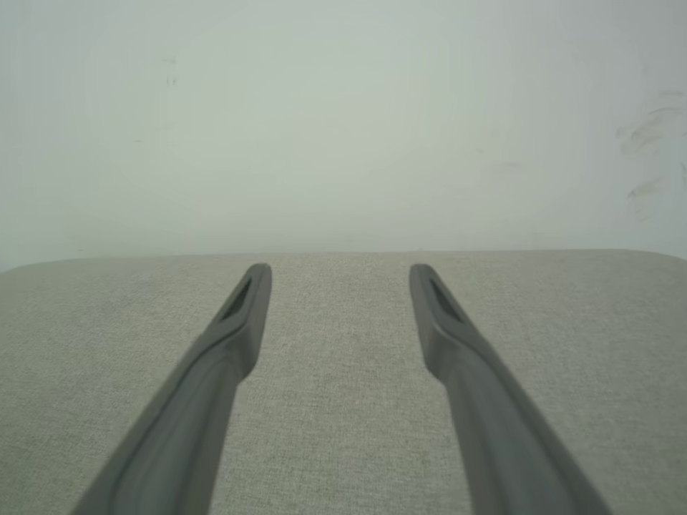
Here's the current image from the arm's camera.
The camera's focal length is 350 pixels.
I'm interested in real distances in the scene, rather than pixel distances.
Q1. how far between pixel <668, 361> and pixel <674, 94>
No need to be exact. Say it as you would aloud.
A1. Forty-two centimetres

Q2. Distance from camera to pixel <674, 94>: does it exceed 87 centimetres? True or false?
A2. False

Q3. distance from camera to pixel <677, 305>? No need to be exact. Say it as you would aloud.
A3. Thirty-four centimetres

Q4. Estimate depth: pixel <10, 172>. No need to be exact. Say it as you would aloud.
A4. Seventy-one centimetres

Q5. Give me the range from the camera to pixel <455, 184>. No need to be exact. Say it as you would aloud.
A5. Fifty-eight centimetres

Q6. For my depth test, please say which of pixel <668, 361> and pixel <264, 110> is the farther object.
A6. Pixel <264, 110>

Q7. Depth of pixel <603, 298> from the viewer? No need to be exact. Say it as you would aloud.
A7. Thirty-five centimetres

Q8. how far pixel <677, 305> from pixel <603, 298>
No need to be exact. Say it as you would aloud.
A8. Seven centimetres

